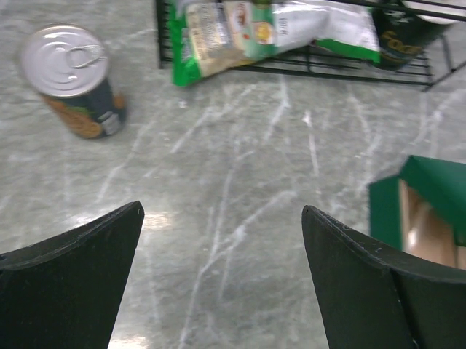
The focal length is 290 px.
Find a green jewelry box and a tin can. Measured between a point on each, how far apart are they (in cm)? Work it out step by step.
Green jewelry box: pixel (418, 201), depth ≈ 33.2 cm
Tin can: pixel (65, 63), depth ≈ 25.0 cm
Gap across the image ≈ 38.9 cm
Depth gap = 33.2 − 25.0 = 8.2 cm
Distance = √(gap across the image² + depth gap²) = √(38.9² + 8.2²) = 39.8 cm
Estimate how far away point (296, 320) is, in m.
0.339
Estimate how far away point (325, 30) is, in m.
0.324
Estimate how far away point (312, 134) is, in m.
0.405
